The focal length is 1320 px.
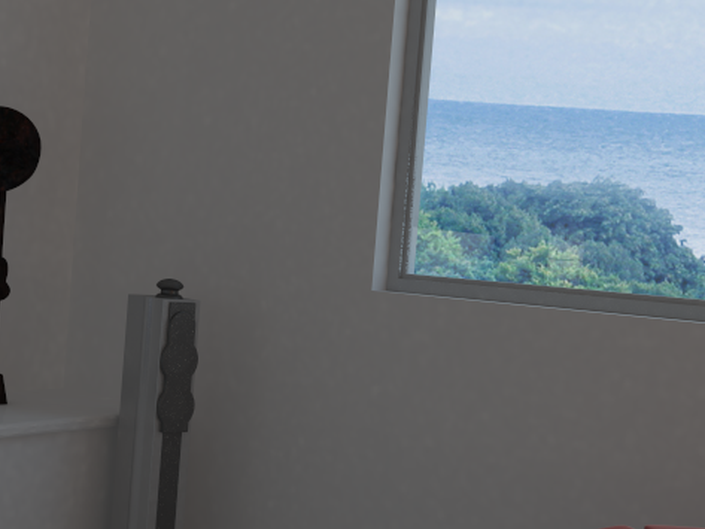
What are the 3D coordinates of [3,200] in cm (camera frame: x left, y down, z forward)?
(132, -24, 495)

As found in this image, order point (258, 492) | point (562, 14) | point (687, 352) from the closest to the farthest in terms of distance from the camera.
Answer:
1. point (687, 352)
2. point (562, 14)
3. point (258, 492)

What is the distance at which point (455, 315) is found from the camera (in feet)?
15.3

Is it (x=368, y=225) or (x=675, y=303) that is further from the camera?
(x=368, y=225)

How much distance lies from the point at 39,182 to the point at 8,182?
48 cm

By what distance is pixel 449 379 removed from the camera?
467 centimetres

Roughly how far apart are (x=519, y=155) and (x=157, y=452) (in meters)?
1.68

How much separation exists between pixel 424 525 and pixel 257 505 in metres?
0.73

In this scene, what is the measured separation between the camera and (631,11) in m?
4.50

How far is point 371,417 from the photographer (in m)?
4.82

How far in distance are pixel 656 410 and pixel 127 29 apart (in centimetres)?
269

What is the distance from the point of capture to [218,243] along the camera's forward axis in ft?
17.1

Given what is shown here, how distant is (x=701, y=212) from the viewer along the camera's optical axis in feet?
14.3

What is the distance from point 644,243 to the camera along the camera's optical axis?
445 centimetres

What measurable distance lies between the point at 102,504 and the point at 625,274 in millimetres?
2134

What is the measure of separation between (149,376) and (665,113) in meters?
2.02

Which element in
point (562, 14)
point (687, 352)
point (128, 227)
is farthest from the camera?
point (128, 227)

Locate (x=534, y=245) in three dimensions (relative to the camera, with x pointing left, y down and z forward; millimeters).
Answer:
(-631, -66, 4652)

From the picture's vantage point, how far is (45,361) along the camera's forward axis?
5529 millimetres

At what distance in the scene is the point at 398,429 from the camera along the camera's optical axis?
15.6 ft

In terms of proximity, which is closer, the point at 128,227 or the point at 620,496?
the point at 620,496

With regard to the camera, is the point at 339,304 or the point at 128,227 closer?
the point at 339,304

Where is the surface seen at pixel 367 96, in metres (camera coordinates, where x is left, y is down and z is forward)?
(-0.05, -0.62, 4.88)
